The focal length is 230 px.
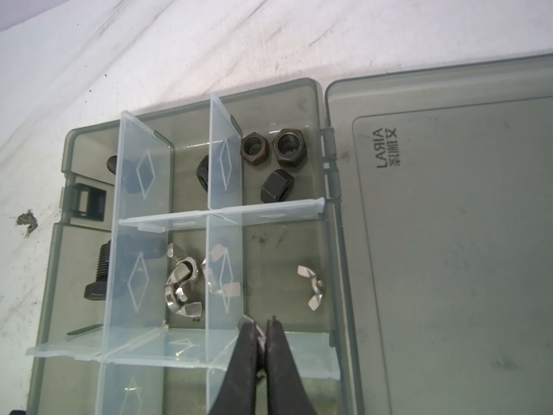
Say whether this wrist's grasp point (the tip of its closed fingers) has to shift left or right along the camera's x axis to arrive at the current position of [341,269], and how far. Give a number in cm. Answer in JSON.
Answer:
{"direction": "right", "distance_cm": 4.1}

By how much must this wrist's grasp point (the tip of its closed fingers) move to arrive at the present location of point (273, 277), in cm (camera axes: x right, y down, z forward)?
(0.6, -0.1, 7.6)

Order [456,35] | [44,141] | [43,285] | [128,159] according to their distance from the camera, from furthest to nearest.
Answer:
[44,141]
[43,285]
[456,35]
[128,159]

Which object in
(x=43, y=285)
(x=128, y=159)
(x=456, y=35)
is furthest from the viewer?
(x=43, y=285)

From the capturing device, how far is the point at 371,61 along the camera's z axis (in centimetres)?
18.9

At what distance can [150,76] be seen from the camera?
9.03 inches

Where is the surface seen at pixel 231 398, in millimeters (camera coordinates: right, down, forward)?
(-12, 45, 60)

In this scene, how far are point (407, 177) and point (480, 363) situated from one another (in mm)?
106

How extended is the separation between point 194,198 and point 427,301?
0.18m

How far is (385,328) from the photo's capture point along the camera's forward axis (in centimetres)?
15.4

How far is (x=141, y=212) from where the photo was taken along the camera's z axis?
159mm

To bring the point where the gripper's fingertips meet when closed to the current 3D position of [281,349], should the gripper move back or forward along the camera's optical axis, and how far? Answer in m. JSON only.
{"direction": "back", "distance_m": 0.018}

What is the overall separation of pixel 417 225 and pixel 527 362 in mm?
84

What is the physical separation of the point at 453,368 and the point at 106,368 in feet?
0.65

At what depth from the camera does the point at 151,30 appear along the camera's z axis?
0.24 m

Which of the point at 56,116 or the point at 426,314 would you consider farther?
the point at 56,116

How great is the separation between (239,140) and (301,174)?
0.180ft

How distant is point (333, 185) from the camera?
130 millimetres

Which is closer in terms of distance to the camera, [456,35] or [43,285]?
[456,35]

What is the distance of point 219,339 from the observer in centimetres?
12.9

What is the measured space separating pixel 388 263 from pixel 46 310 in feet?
0.75

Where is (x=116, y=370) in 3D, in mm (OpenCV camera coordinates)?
(-93, 88, 131)

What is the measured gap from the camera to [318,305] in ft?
0.52

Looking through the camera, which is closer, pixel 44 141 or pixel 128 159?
pixel 128 159

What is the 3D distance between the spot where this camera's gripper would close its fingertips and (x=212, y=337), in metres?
0.04

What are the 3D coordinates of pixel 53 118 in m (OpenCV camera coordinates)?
(-0.257, -0.095, 0.247)

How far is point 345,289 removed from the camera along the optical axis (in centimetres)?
12.4
